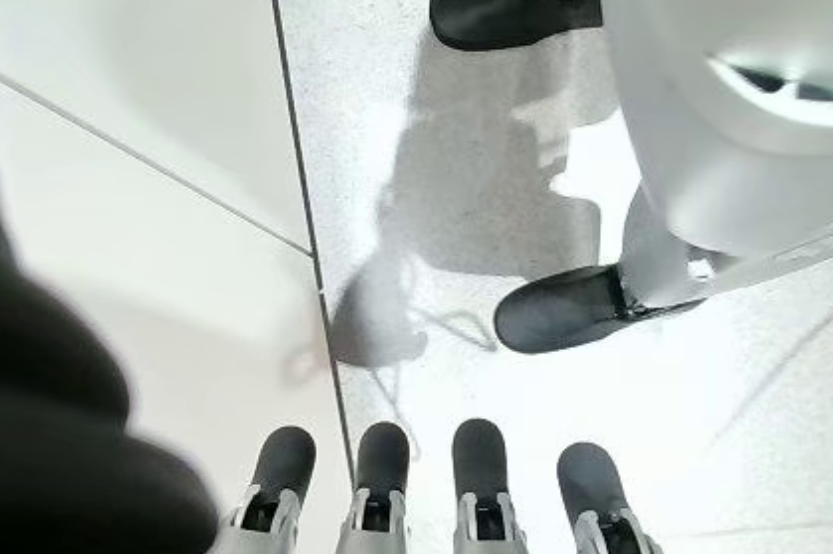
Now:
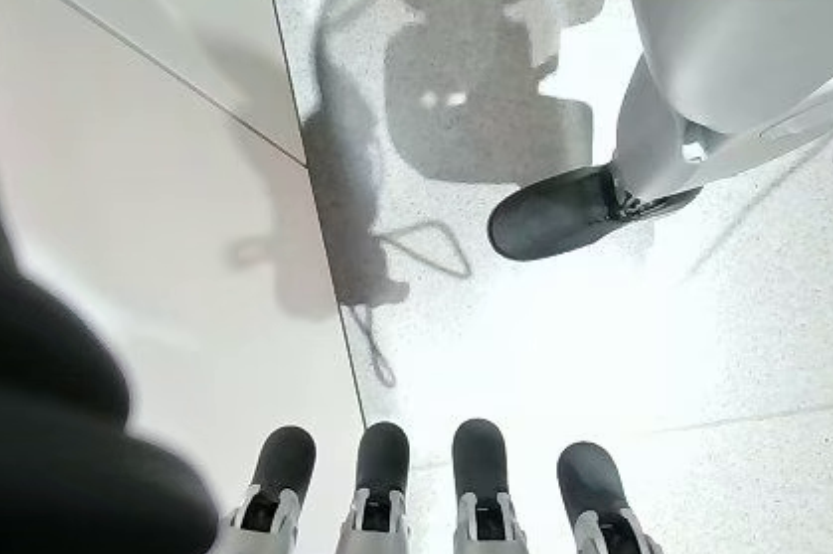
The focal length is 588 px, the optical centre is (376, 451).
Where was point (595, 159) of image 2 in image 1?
[602, 258]
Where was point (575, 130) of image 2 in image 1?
[583, 228]
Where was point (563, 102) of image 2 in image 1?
[571, 201]
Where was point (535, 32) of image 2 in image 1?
[545, 135]
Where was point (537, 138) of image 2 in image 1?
[545, 235]
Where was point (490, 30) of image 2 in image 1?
[500, 133]
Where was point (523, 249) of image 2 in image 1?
[530, 341]
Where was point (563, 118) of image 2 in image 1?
[571, 217]
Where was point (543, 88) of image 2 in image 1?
[552, 187]
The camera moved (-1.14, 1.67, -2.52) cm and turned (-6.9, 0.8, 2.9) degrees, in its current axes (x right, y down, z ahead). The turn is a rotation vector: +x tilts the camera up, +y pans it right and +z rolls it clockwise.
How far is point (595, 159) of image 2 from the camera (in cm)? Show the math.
In image 1: (602, 258)
Lens distortion: small
With the camera's turn undone = (602, 258) rotated by (6.9, -0.8, -2.9) degrees = (591, 165)
Shift in y = 165 − 159 = 6 px, too small to triangulate
Depth by eye ≈ 49.2 cm
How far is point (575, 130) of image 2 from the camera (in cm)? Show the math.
In image 1: (583, 228)
Lens distortion: small
With the camera's turn undone = (583, 228) rotated by (6.9, -0.8, -2.9) degrees = (571, 133)
Shift in x = 571 − 575 = -4 px, too small to triangulate
Depth by eye ≈ 49.0 cm
